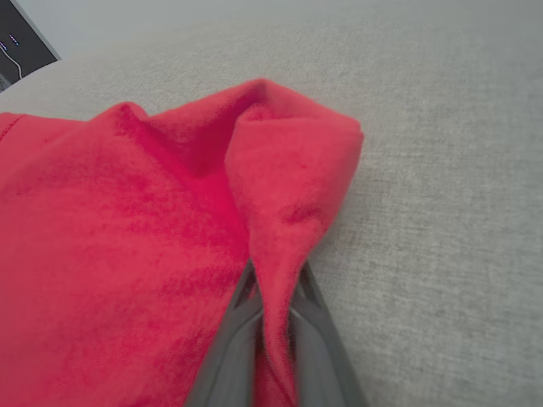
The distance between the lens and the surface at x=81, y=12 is 78.8 cm.
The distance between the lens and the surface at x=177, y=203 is 11.2 cm.
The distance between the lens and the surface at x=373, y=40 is 18.5 cm.
